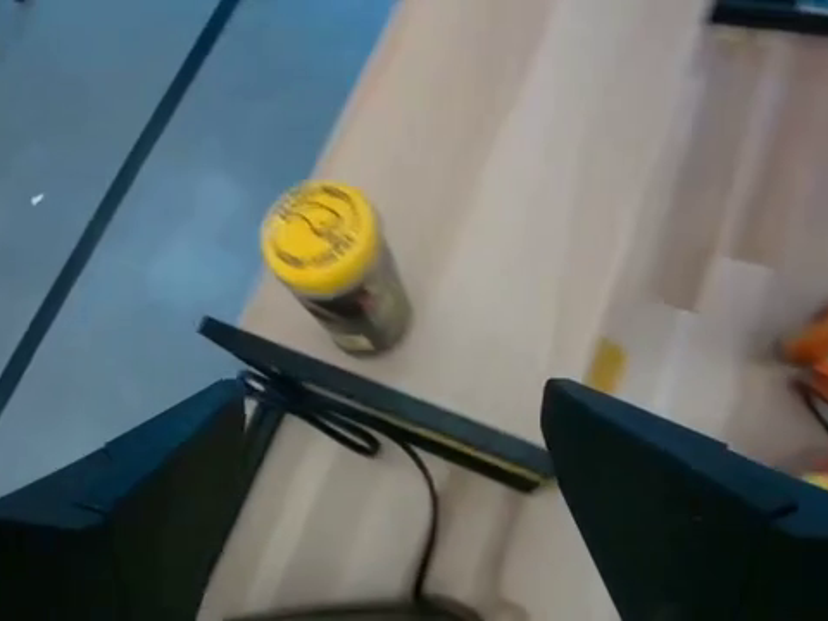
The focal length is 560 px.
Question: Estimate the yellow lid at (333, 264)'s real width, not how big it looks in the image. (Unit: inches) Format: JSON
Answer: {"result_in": 2}

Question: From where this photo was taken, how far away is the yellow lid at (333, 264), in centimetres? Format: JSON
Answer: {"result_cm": 22}

